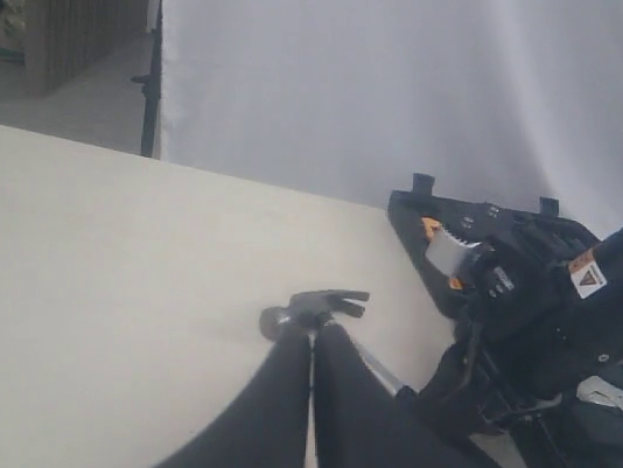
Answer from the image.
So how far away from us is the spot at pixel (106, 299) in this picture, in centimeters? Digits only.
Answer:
40
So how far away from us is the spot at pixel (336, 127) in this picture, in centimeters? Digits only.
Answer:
69
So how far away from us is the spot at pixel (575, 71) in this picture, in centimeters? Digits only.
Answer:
64
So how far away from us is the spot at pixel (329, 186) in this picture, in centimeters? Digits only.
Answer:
72
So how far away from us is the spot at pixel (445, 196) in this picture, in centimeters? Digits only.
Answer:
70
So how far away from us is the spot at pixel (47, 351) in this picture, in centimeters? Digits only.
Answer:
35
